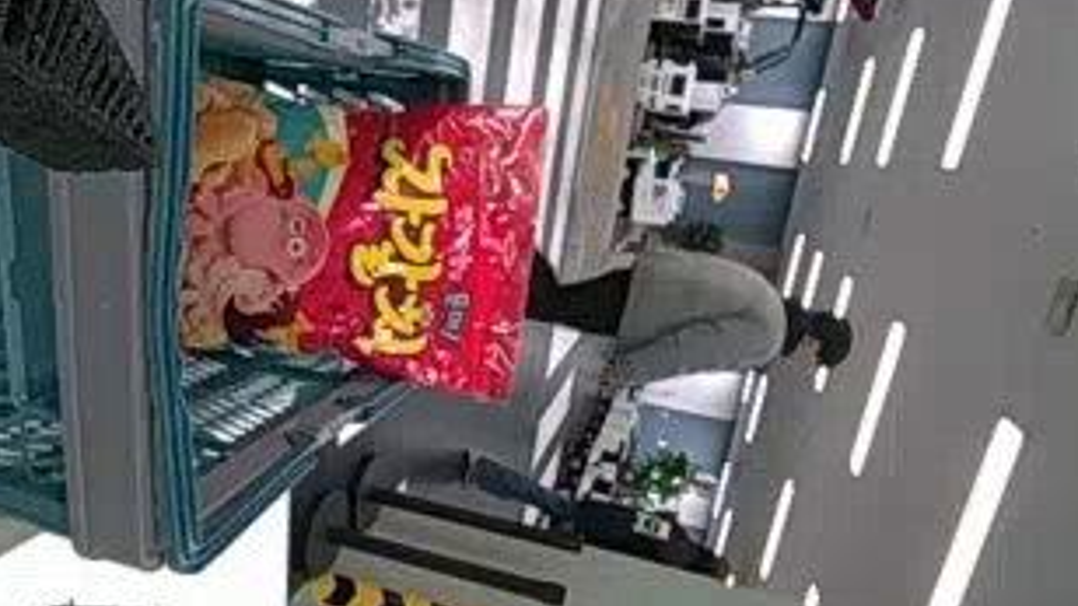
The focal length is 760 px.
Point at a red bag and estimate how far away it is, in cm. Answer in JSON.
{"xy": [365, 208], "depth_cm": 42.1}
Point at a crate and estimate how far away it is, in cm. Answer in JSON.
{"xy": [26, 401], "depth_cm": 27.1}
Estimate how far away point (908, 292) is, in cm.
576.8
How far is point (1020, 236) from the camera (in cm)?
399.3
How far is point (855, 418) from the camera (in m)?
6.466
